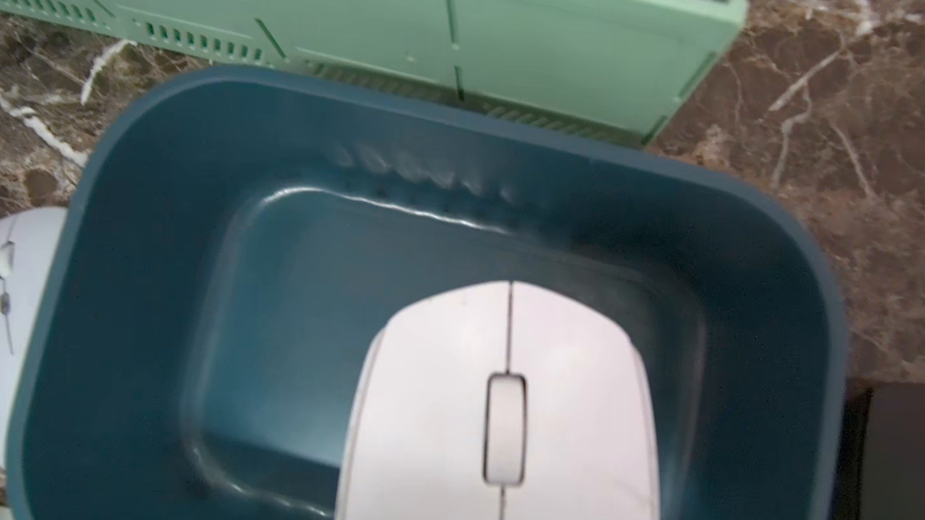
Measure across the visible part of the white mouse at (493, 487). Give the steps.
Physical size: about 5.5 cm
Opposite edges: (339, 487), (657, 487)
Size in the image = 657 - 339 = 318 px
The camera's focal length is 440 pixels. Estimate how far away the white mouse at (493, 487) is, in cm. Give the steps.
Depth = focal length * physical size / size in the image = 440 * 5.5 / 318 = 7.6 cm
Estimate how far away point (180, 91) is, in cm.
14.2
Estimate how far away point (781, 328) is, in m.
0.155
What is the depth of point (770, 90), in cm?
20.7
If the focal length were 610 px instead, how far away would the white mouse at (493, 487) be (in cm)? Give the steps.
Depth = focal length * physical size / size in the image = 610 * 5.5 / 318 = 10.6 cm
